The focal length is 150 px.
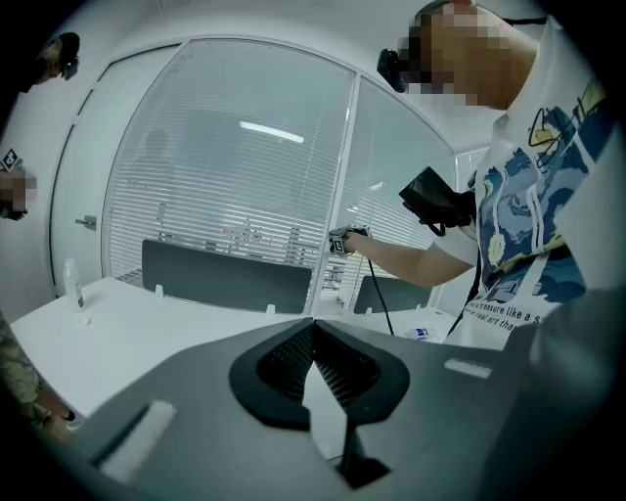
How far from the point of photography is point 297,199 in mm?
658

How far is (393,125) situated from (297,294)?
49.19 inches

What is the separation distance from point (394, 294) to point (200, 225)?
1.134m

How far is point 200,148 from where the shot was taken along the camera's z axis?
48.8 centimetres

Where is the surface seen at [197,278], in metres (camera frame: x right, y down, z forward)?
(-0.491, 0.131, 0.527)

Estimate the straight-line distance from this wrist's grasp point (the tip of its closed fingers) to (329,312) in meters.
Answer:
0.733

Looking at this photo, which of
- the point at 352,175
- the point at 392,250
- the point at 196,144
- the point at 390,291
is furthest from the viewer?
the point at 390,291

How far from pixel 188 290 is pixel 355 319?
834 millimetres

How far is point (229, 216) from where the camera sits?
0.574 metres

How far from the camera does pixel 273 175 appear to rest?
2.006 feet

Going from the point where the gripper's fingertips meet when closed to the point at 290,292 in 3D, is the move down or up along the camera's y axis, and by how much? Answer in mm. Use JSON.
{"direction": "down", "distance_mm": 152}

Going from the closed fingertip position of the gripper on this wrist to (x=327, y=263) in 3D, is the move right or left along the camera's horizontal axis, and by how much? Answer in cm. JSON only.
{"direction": "right", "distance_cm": 6.5}

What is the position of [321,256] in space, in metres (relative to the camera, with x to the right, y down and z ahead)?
(0.043, 0.045, 0.717)

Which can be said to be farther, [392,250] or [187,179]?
[187,179]

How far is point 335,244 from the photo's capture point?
60.5 centimetres

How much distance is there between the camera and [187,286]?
0.516 meters

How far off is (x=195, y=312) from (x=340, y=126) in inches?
45.26

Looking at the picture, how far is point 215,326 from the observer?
0.454 metres

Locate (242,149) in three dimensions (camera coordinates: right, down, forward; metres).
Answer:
(-0.315, -0.441, 0.551)

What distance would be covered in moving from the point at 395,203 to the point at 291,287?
78.6 cm

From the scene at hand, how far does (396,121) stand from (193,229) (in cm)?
141.3

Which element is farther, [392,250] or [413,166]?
[413,166]

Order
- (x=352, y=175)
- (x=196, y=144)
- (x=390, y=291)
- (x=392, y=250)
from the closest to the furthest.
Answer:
1. (x=392, y=250)
2. (x=196, y=144)
3. (x=352, y=175)
4. (x=390, y=291)

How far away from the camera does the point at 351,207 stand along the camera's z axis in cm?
74.6

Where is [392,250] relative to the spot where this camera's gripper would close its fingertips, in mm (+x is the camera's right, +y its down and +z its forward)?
(218, -44, 275)

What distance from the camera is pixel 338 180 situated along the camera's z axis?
2.290 ft

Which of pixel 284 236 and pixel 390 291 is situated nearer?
pixel 284 236
